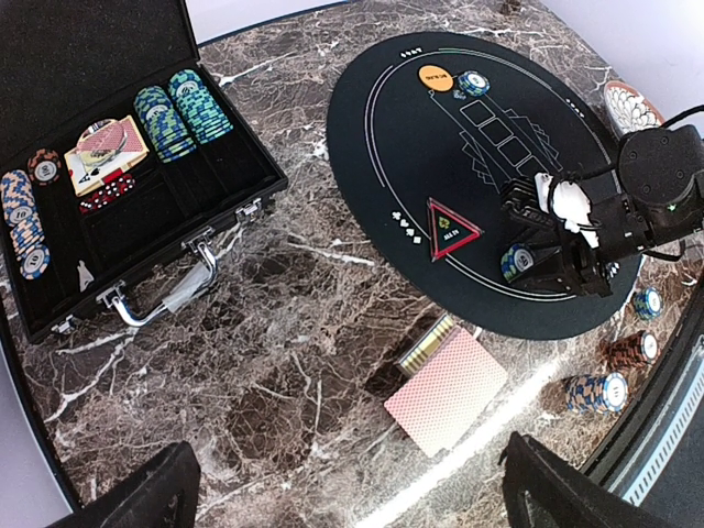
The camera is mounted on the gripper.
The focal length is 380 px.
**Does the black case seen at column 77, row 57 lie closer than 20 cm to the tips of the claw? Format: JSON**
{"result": false}

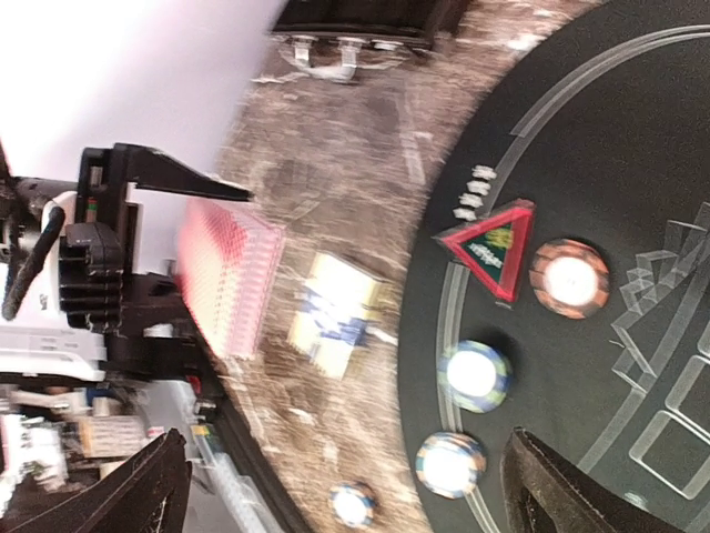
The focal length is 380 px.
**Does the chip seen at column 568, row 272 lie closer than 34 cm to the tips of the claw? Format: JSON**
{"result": true}

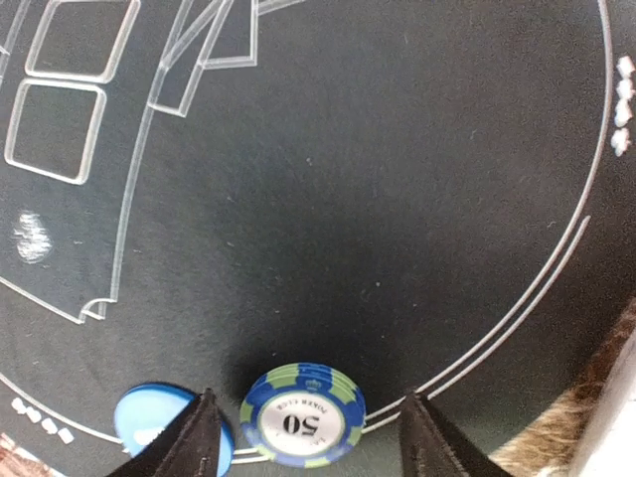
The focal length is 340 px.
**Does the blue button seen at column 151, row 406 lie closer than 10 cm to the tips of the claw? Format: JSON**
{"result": true}

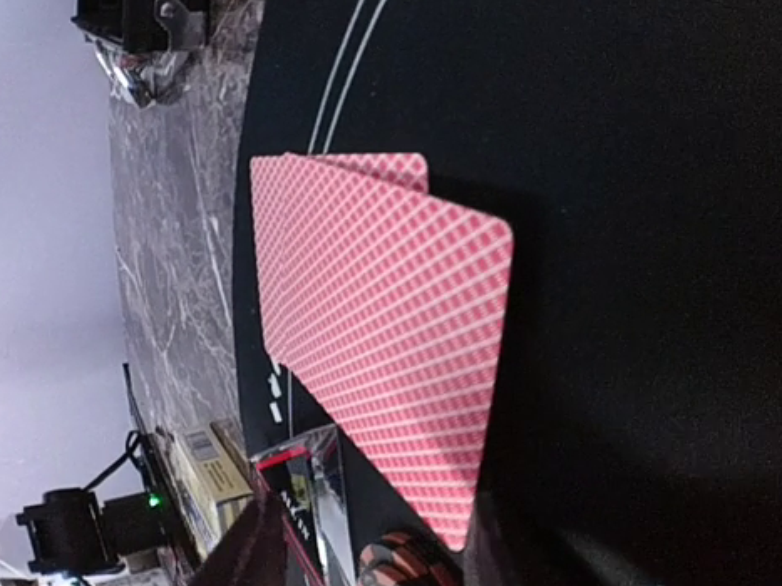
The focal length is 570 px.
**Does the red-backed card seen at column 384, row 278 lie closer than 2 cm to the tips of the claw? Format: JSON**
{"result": false}

